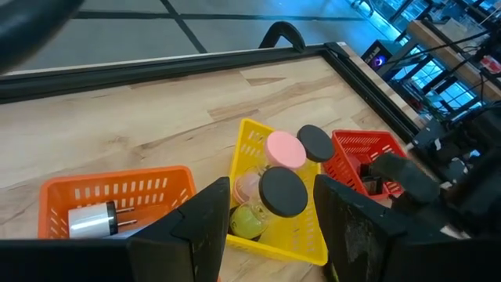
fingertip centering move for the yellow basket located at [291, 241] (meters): 0.04 right, then 0.15 down
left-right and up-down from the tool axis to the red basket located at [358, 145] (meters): 0.18 right, then 0.10 down
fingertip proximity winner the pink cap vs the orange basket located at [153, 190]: pink cap
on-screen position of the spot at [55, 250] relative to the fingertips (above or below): below
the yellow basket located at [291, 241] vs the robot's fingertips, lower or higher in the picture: lower
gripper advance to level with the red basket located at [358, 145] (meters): 0.32
